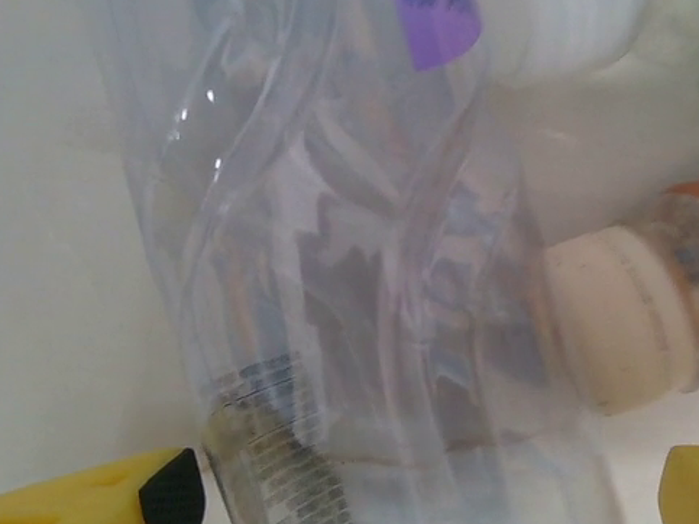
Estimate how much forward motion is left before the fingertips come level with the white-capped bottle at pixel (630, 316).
About 8 millimetres along the axis.
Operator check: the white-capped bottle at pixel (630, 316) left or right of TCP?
I'd say right.
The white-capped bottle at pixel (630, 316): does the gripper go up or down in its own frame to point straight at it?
It's up in the gripper's frame.
